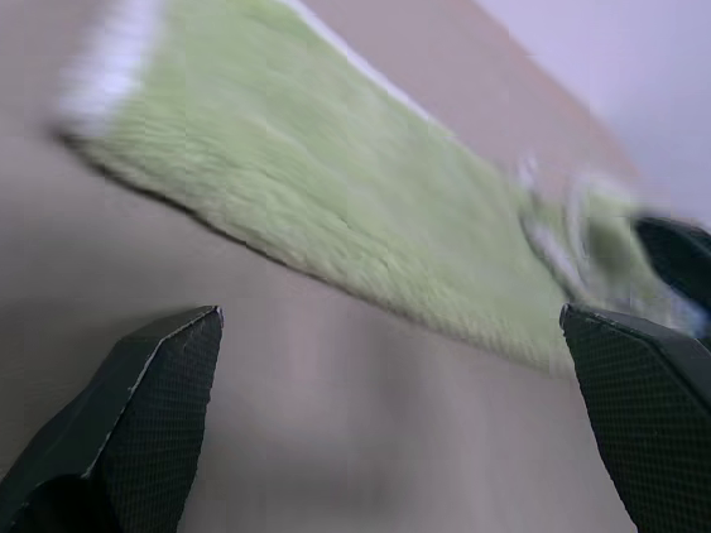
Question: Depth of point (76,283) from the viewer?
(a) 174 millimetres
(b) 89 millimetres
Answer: (b)

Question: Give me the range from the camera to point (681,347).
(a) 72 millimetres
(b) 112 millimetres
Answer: (a)

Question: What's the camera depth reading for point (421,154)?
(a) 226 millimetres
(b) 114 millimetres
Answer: (a)

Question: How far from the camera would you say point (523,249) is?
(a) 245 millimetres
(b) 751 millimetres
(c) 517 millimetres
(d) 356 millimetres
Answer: (a)

